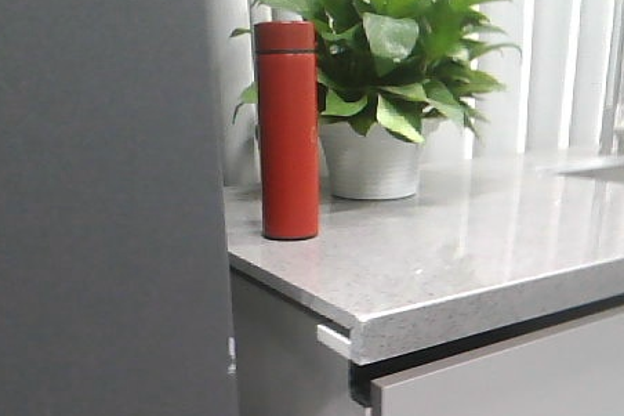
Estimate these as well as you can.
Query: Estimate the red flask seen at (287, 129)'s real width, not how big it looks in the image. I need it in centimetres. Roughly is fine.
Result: The red flask seen at (287, 129): about 7 cm.
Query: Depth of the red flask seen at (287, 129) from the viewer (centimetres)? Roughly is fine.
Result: Approximately 81 cm.
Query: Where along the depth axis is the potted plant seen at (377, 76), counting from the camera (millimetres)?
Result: Approximately 938 mm.
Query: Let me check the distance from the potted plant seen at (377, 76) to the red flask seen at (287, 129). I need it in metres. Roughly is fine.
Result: About 0.20 m apart.
